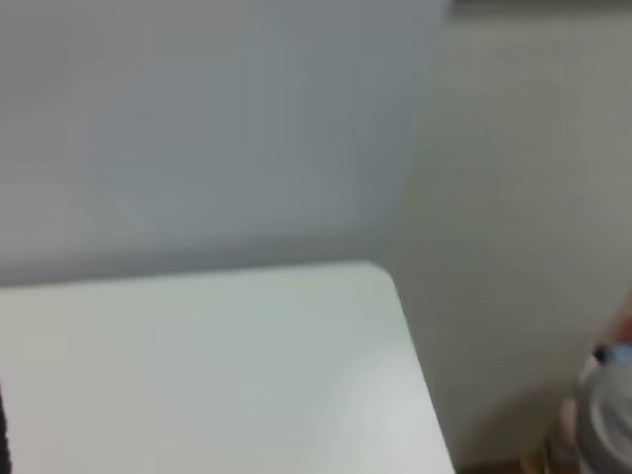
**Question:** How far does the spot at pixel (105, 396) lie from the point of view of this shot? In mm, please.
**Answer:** 642 mm.

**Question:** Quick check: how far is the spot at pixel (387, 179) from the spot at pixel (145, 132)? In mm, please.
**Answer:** 211 mm.

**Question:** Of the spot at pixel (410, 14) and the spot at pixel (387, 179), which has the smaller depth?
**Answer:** The spot at pixel (410, 14).

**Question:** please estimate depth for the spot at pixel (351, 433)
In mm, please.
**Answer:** 634 mm.

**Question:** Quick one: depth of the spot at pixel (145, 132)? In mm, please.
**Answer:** 616 mm.

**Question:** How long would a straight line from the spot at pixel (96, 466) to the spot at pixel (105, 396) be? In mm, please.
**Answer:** 61 mm.

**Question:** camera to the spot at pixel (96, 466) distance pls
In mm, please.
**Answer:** 597 mm.

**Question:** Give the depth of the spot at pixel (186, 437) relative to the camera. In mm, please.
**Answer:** 621 mm.

